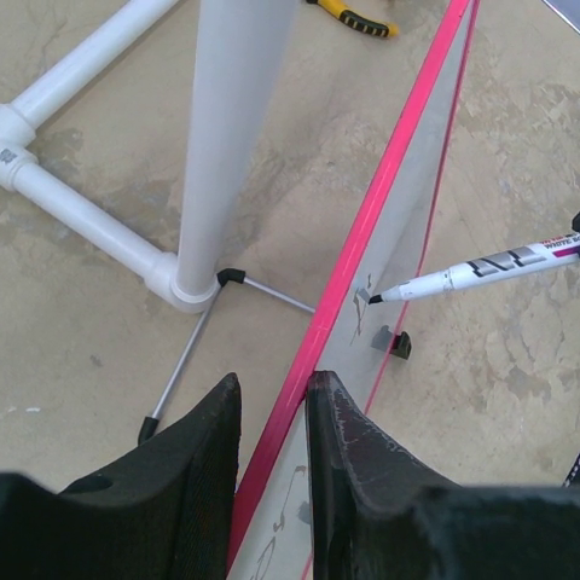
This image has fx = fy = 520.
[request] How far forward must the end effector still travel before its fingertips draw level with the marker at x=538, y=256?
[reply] 0.049 meters
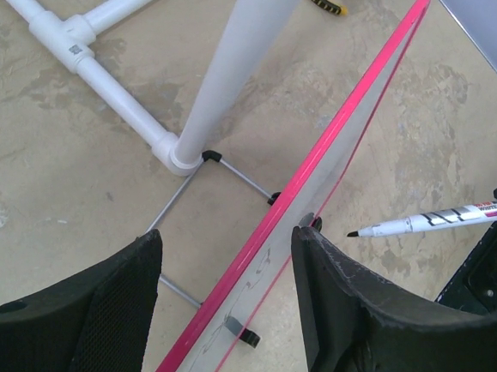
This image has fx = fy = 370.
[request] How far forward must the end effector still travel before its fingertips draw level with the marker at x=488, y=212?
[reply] 0.031 meters
